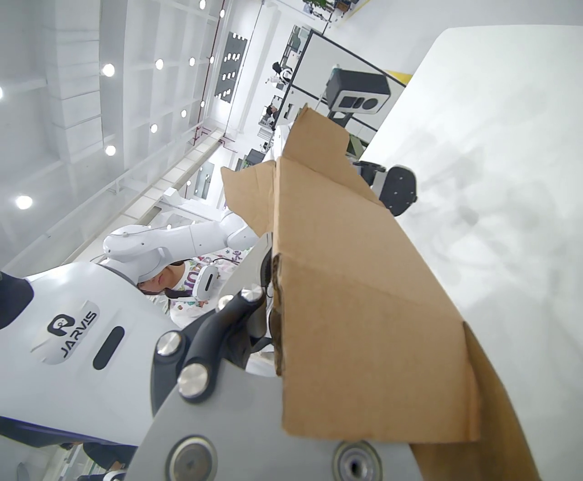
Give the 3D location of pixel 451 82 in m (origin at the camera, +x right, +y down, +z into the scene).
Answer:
(0.286, -0.252, 0.348)

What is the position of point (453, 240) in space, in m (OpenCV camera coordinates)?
(0.217, 0.015, 0.268)

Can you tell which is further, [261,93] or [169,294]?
[261,93]

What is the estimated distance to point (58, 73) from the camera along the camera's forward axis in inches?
127.68

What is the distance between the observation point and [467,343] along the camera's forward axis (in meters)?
0.069

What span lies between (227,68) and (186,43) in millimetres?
1187

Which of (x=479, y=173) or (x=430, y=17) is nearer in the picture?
(x=479, y=173)

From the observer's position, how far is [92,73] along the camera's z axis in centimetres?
378.2

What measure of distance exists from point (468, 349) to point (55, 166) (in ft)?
18.478

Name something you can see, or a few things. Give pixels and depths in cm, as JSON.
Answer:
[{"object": "table", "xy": [502, 160], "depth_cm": 23.5}]

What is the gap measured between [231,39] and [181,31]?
1.372 metres

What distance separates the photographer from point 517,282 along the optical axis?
18.7cm

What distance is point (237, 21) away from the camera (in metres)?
5.370

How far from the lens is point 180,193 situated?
19.732 feet

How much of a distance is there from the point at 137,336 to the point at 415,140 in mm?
625

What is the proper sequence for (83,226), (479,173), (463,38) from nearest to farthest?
(479,173)
(463,38)
(83,226)

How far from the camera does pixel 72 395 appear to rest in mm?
276

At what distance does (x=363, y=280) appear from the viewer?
7.2 centimetres
